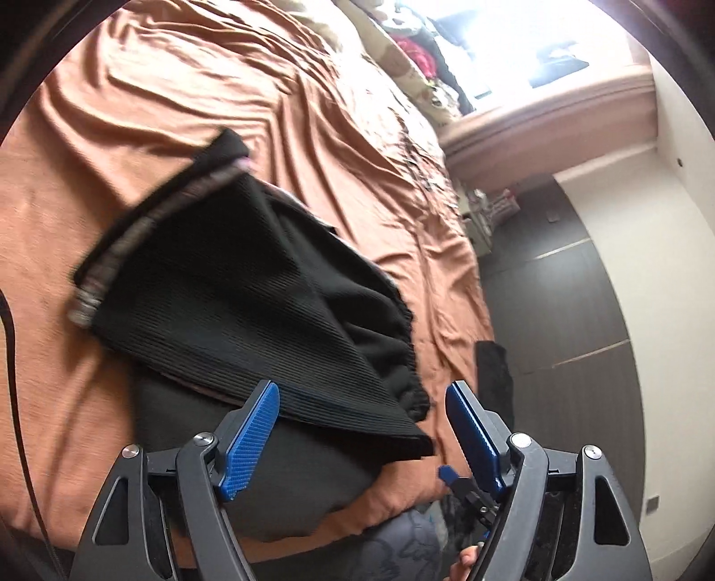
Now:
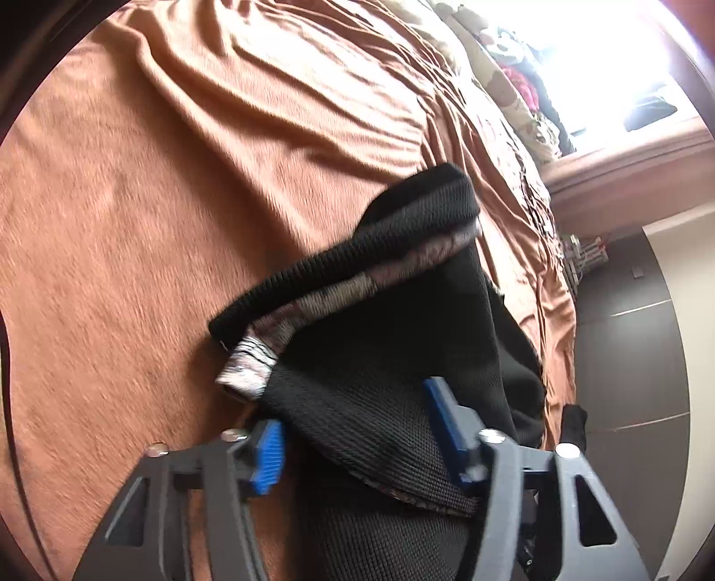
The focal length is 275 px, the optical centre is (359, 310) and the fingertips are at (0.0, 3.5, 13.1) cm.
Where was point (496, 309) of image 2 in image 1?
[311, 232]
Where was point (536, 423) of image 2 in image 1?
[393, 340]
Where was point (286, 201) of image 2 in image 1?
[126, 184]
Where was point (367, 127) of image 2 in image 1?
[208, 116]
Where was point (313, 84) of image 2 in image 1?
[163, 92]
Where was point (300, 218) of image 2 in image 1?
[135, 193]
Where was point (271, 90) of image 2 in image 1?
[128, 106]
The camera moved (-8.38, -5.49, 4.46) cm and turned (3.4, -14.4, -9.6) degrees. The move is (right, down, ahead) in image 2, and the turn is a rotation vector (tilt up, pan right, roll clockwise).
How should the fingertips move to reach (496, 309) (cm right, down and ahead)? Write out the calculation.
Match in image 1: (311, 232)
Lens distortion: too large to triangulate
Depth by eye ≈ 22.4 cm
Right of the camera ≈ 12.3 cm
Down from the camera ≈ -0.1 cm
From the fingertips = (right, down, depth) - fingertips = (12.3, -0.1, 22.4) - (0.0, 3.5, 13.1) = (12.3, -3.6, 9.3) cm
Between the fingers? no
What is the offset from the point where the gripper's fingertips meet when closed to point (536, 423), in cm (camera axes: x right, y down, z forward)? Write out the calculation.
Match in image 1: (393, 340)
Lens distortion: too large to triangulate
Depth by eye ≈ 21.5 cm
Right of the camera ≈ 17.8 cm
Down from the camera ≈ 11.3 cm
From the fingertips = (right, down, depth) - fingertips = (17.8, 11.3, 21.5) - (0.0, 3.5, 13.1) = (17.8, 7.8, 8.4) cm
Between the fingers? no
